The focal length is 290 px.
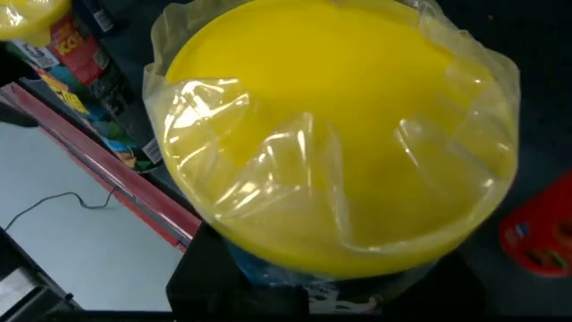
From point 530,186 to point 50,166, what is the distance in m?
1.909

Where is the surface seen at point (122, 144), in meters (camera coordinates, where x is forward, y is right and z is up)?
(0.322, -0.178, 0.018)

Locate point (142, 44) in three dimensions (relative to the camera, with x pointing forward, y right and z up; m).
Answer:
(0.549, -0.267, 0.218)

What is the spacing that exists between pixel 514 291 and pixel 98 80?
0.420 m

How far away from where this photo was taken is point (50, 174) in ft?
4.909

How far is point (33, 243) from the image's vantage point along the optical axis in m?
1.350

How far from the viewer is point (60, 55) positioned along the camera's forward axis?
0.228m

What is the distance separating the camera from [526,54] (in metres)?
0.296

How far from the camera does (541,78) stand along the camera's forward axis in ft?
0.998

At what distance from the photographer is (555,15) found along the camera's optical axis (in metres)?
0.263

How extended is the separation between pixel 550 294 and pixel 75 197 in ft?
5.571

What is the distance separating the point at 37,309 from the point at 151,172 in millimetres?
281

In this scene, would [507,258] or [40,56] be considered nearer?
[40,56]

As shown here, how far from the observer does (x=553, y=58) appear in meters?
0.286

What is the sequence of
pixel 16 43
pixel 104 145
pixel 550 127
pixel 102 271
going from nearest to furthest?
pixel 16 43 < pixel 550 127 < pixel 104 145 < pixel 102 271

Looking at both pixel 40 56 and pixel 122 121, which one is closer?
pixel 40 56

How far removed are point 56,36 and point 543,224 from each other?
0.401 m

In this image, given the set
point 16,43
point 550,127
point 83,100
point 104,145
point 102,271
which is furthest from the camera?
point 102,271

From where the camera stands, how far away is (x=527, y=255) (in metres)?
0.261

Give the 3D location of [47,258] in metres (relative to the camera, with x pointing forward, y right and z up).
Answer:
(1.302, -1.054, -0.434)

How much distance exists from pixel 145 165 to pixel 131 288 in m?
1.061

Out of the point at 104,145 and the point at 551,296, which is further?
the point at 104,145

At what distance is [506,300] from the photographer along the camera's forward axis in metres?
0.266
